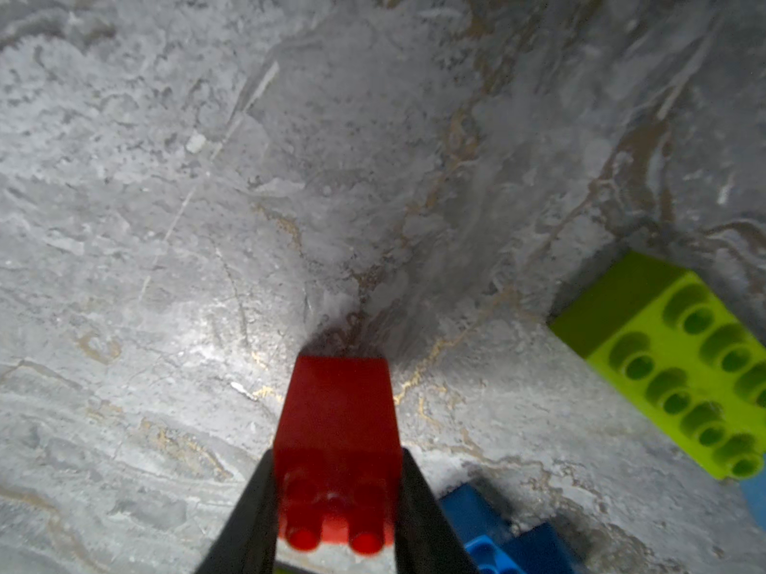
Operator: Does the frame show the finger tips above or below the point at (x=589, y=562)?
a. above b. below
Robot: a
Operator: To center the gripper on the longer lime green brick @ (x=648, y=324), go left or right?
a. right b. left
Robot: a
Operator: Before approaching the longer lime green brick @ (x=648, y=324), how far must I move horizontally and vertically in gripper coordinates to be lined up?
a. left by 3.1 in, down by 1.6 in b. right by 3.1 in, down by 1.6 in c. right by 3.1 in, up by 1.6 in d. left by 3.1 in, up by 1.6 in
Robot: c
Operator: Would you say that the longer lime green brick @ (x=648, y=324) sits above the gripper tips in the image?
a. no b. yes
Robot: b
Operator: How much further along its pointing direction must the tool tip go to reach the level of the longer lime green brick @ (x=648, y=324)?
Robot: 0.4 in
